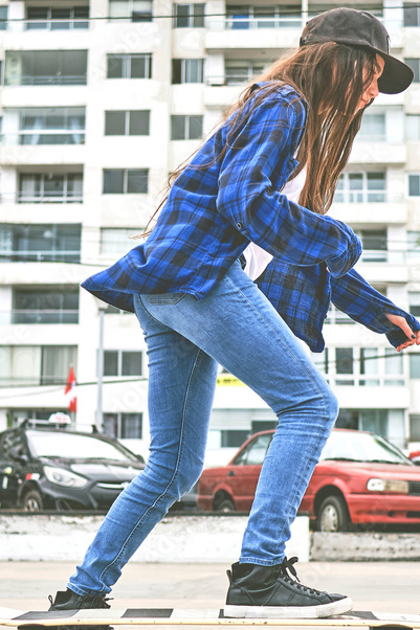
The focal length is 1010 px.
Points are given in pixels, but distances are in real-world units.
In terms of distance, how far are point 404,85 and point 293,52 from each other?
426 millimetres

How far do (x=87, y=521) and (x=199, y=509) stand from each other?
171 inches

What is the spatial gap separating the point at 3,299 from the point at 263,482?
40.2 meters

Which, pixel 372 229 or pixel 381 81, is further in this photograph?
pixel 372 229

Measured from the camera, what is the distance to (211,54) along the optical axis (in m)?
43.6

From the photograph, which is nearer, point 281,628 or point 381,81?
point 381,81

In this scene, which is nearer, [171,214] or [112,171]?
[171,214]

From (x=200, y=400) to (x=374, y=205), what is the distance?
39486 mm

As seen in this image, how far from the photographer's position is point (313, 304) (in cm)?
310

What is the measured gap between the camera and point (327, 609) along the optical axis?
2.60 meters

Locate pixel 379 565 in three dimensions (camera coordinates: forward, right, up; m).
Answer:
(8.68, 1.49, -2.20)

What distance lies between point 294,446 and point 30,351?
39346 mm

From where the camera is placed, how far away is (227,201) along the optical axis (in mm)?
2711

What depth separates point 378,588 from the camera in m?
6.19

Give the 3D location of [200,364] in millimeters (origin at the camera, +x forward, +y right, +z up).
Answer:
(3002, -28, -149)

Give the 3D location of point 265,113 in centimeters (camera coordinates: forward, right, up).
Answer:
(277, 15, 55)

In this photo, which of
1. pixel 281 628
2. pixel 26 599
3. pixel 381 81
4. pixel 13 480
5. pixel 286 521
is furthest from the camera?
pixel 13 480

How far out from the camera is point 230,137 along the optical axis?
285 cm

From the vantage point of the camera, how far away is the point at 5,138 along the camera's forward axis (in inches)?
1702

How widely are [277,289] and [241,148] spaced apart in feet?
1.67

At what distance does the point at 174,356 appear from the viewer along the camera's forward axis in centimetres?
297

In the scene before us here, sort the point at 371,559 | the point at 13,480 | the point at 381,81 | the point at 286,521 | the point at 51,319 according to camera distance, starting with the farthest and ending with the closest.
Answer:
the point at 51,319 → the point at 13,480 → the point at 371,559 → the point at 381,81 → the point at 286,521

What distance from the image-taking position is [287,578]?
2.68 meters
